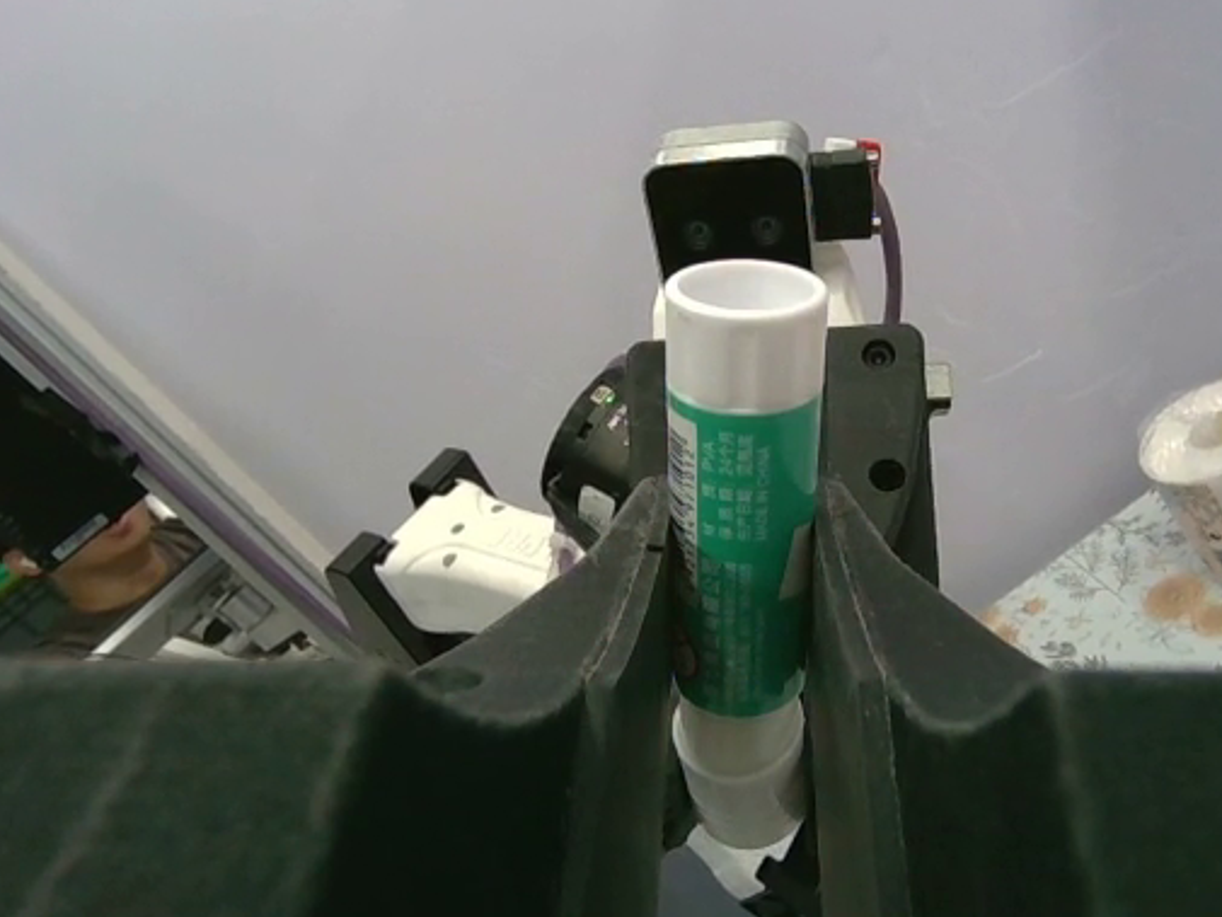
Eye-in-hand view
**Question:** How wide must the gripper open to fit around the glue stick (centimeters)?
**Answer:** That'd be about 1.6 centimeters.

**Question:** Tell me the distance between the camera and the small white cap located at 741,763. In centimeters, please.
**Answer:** Around 13.2 centimeters.

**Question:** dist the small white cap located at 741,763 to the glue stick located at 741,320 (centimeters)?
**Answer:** 6.6 centimeters or so.

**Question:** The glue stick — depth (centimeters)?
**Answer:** 10.4 centimeters.

